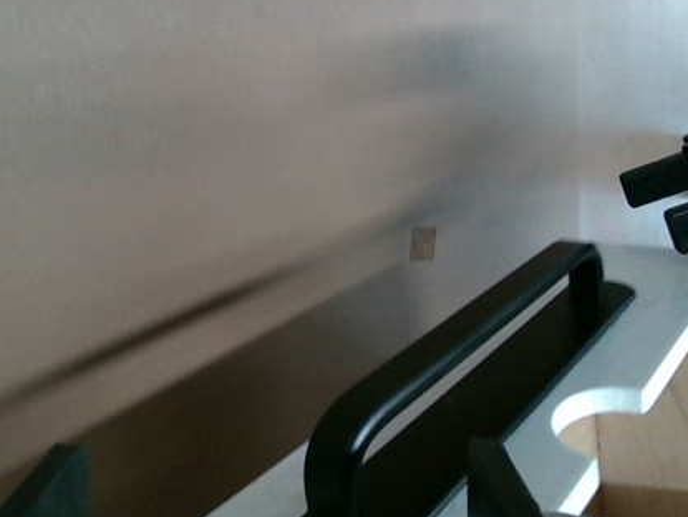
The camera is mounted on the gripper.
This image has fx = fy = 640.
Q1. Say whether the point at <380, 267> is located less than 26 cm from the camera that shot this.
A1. no

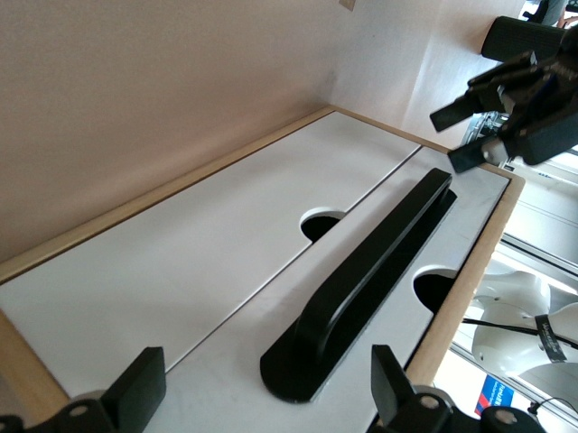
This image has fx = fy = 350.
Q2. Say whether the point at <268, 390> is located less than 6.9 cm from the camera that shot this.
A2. no

